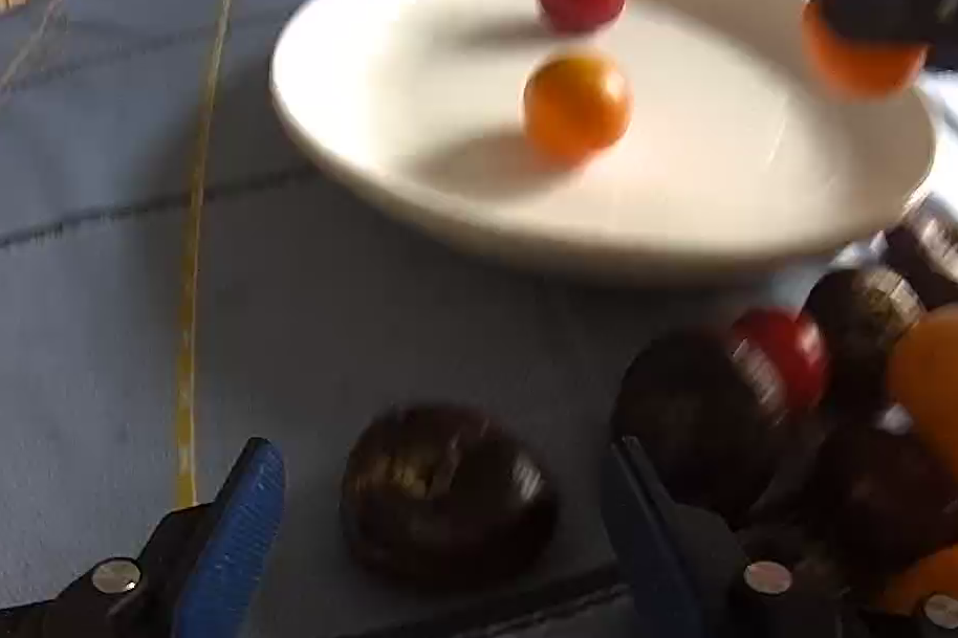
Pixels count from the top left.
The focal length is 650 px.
(1) Estimate the distance from the camera to the tabletop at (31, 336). In mm, please.
Solution: 186 mm
(2) Do you know how wide the dark round fruit is, in mm?
Solution: 45 mm
(3) What is the Euclidean distance between the dark round fruit at (448, 496) and the tabletop at (31, 336), in mm?
Solution: 155 mm
(4) Looking at this photo, what's the depth of the dark round fruit, in mm?
Solution: 123 mm
